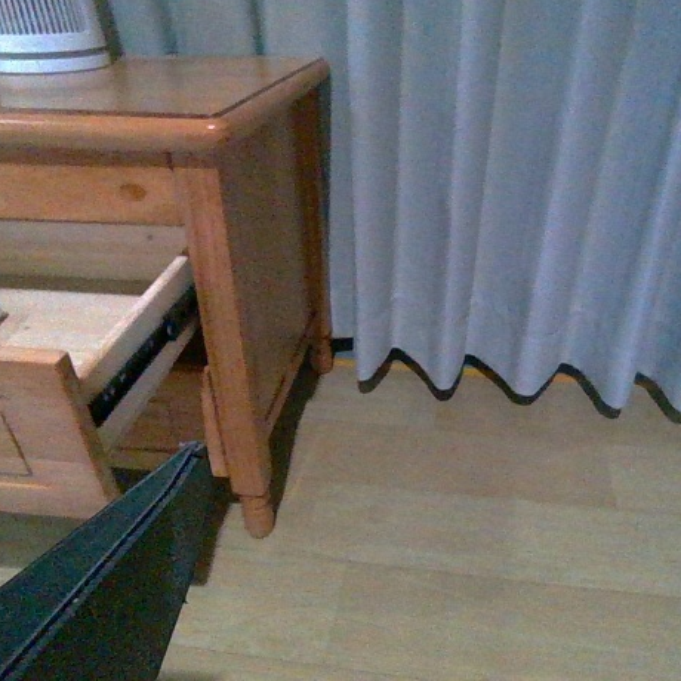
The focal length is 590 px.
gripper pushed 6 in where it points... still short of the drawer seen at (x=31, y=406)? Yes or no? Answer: yes
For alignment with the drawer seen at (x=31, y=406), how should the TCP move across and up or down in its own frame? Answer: left: 238 mm, down: 153 mm
